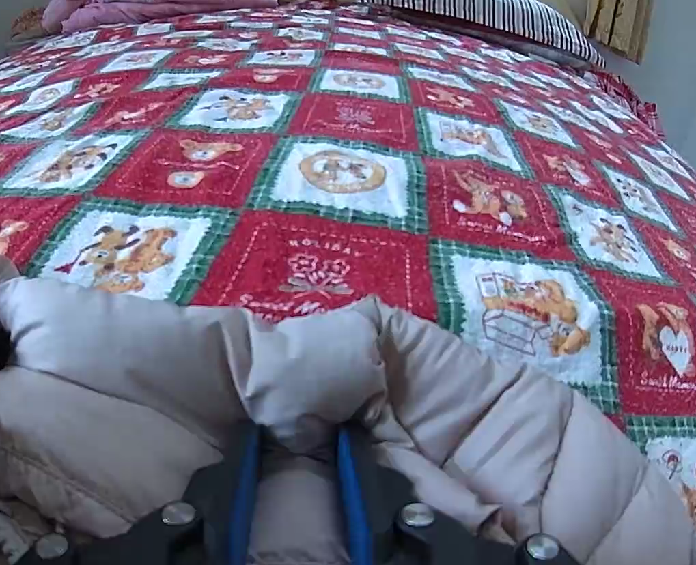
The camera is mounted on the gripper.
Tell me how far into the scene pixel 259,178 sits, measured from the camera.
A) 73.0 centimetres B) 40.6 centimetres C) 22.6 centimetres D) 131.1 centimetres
C) 22.6 centimetres
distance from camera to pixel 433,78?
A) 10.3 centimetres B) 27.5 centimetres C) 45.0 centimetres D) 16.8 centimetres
C) 45.0 centimetres
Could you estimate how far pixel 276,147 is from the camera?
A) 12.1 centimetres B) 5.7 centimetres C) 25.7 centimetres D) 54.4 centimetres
C) 25.7 centimetres
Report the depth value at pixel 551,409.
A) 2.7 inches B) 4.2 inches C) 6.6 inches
B) 4.2 inches
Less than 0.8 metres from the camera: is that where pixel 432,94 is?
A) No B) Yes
B) Yes
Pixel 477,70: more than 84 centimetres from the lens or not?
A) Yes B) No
B) No
